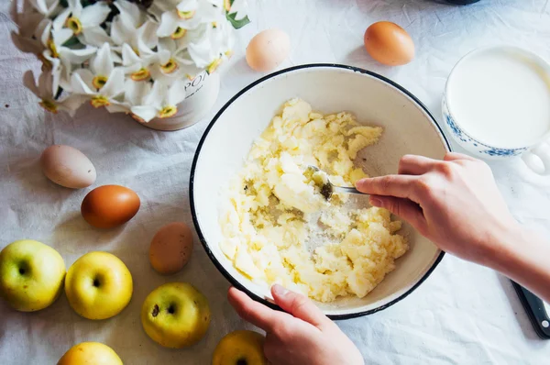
> Find out if the green apple at (175, 315) is farther than 60 centimetres from the camera
(A) Yes
(B) No
(A)
> How far would I have to move to get from the brown egg at (109, 206) to the white egg at (67, 167) in a straight line?
(A) 3.9 centimetres
(B) 5.6 centimetres
(B)
> Estimate the distance between the camera and the white vase at (192, 104).
(A) 25.7 centimetres
(B) 74.9 centimetres
(C) 128.0 centimetres
(D) 43.9 centimetres
(B)
> Checking: how far is the point at (423, 1) from my camera right now?
(A) 83.0 centimetres
(B) 151.6 centimetres
(A)
> please estimate depth for the white egg at (67, 167)
(A) 132.1 centimetres
(B) 74.3 centimetres
(B)
> Is the point at (429, 199) more in the foreground than the point at (331, 153)?
(A) Yes
(B) No
(A)
> What depth would a depth sensor at the camera report for the brown egg at (109, 206)?
(A) 42.2 centimetres
(B) 129.0 centimetres
(C) 225.6 centimetres
(D) 73.7 centimetres
(D)
